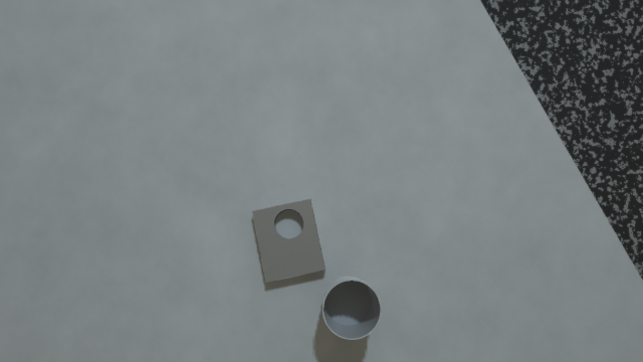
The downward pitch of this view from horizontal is 84°.
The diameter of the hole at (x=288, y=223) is 1.0 inches.
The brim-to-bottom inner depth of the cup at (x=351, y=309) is 2.2 inches.
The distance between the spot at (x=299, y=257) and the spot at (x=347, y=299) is 2.2 inches.
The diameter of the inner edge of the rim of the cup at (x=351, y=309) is 1.7 inches.
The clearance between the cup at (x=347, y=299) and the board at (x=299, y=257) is 0.5 inches.
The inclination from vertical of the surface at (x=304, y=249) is 90°.
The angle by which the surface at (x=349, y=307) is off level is 0°.
